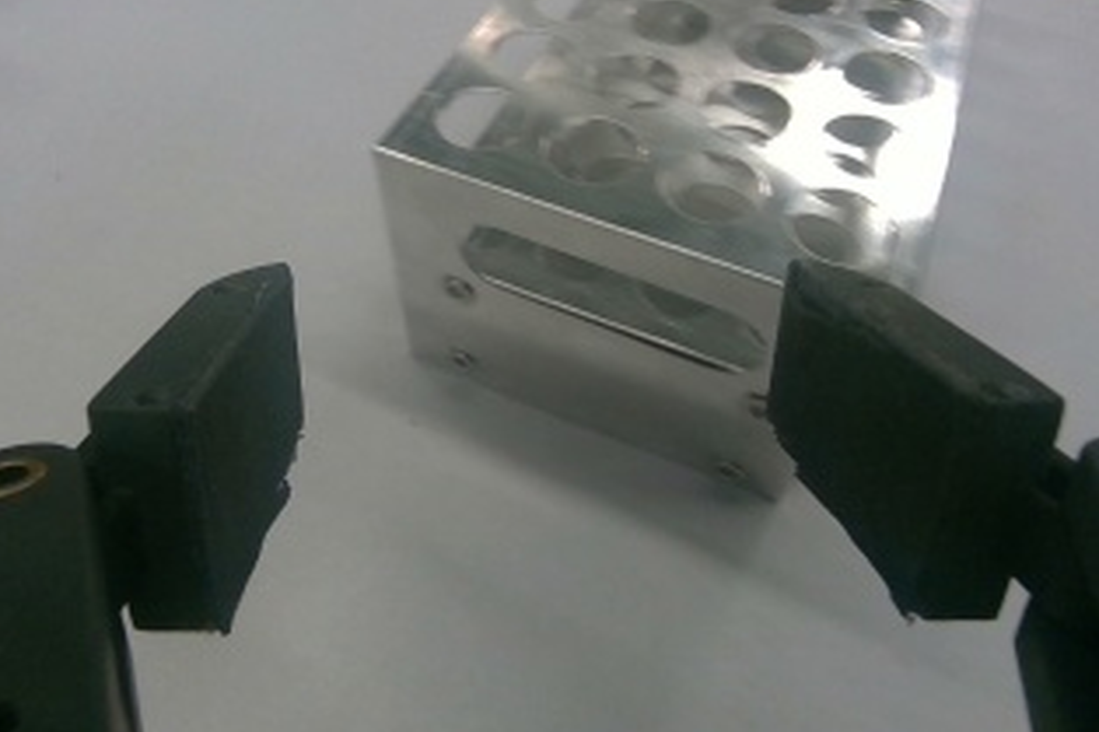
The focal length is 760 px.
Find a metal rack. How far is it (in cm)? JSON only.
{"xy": [687, 131], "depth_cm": 14.9}
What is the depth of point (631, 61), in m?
0.162
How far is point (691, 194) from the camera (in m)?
0.139
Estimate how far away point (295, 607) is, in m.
0.171
